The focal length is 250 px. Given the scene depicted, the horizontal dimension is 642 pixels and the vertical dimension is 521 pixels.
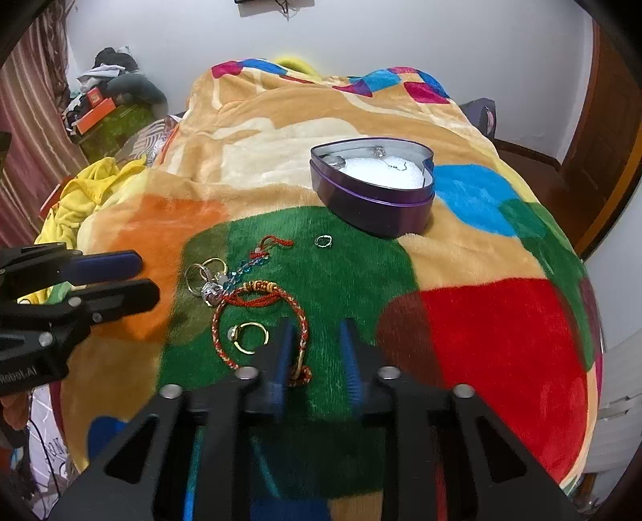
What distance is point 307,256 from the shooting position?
0.500 feet

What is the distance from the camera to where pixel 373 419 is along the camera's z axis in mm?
65

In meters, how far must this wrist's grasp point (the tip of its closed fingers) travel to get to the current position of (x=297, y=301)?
0.020

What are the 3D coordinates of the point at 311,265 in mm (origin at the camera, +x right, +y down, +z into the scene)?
(-1, 0, 148)

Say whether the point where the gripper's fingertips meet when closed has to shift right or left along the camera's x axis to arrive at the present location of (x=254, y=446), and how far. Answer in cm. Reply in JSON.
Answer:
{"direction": "left", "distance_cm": 2.7}

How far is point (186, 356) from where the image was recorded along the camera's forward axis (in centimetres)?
11.5

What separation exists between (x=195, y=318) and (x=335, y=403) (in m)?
0.090

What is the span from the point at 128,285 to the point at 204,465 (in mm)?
93

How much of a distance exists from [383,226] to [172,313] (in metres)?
0.139

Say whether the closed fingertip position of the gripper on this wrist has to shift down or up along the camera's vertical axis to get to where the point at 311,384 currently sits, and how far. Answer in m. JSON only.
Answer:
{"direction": "down", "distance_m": 0.018}

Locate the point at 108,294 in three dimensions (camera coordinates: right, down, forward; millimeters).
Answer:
(-96, 14, 87)

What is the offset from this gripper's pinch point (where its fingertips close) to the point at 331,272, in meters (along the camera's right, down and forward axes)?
(0.009, -0.032, 0.013)

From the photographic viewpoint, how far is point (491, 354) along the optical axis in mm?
97

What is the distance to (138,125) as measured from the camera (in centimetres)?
117.2

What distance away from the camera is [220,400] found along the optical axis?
0.062m

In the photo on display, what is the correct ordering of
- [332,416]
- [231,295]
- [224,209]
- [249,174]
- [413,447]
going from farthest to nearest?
1. [249,174]
2. [224,209]
3. [231,295]
4. [332,416]
5. [413,447]

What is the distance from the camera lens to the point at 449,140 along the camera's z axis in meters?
0.237

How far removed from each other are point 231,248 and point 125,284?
82mm

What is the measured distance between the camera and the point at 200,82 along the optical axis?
1.697ft

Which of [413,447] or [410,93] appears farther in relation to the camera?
[410,93]

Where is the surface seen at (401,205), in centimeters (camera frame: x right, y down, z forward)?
(5.1, -3.4, 13.4)

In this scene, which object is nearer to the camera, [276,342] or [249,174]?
[276,342]

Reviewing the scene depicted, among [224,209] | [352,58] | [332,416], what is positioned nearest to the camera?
[332,416]

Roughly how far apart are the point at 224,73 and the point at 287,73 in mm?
190

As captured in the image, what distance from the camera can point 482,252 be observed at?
13.1cm

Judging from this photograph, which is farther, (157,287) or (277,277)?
(277,277)
